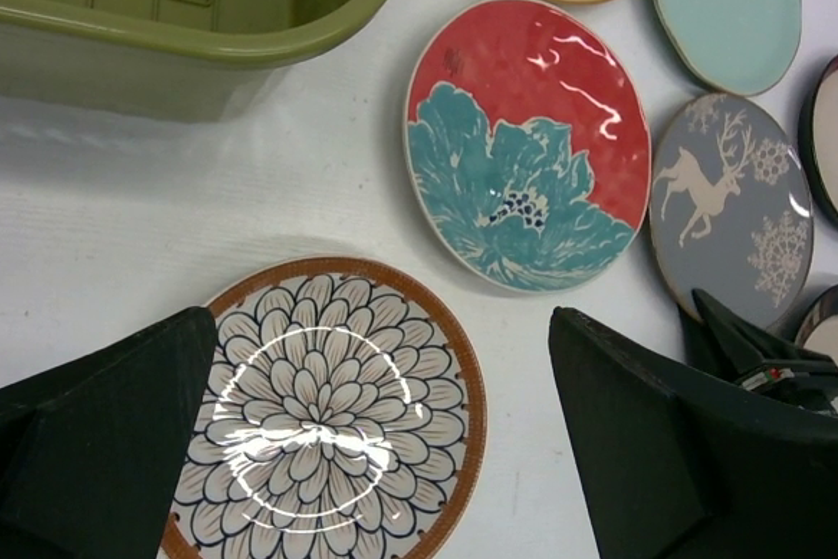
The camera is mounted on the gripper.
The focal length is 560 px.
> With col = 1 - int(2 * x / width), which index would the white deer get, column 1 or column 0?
column 0
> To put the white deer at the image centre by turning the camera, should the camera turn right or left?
right
